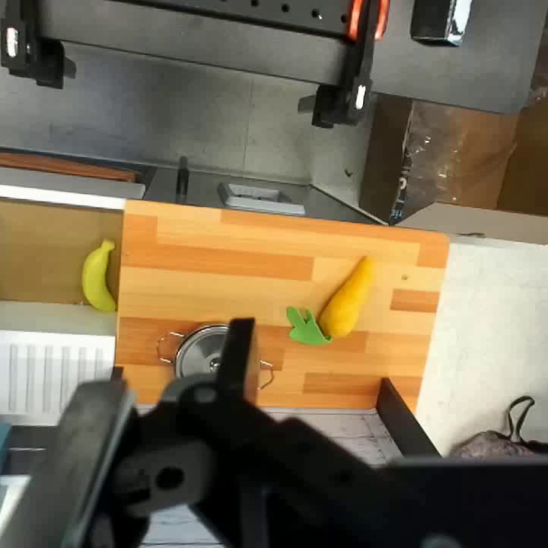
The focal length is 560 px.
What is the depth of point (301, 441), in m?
0.092
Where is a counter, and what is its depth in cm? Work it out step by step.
Pixel: (224, 243)
Opposite edges: (117, 300), (432, 329)
Size in pixels = √((432 − 117)² + (329 − 300)²) = 316 px
Actual size ≈ 38.5 cm
Distance from the camera = focal length × actual size ÷ size in pixels = 560 × 38.5 ÷ 316 = 68.2 cm
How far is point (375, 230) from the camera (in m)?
0.665
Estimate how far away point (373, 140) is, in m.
1.178
